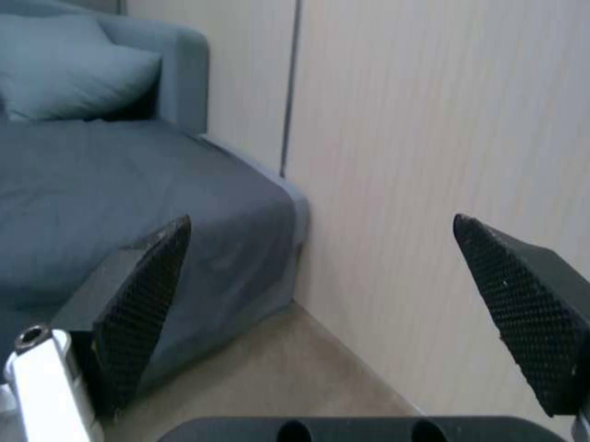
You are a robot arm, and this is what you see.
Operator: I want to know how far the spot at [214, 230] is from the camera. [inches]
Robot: It's about 26.5 in away.
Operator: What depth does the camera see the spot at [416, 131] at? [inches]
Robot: Roughly 25.1 in.
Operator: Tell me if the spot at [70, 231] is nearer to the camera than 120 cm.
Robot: Yes
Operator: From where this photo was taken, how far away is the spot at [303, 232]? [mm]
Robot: Roughly 925 mm.
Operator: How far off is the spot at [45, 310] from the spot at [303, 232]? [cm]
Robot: Around 62.7 cm.
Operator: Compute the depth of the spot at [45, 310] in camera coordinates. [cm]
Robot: 45.8 cm.
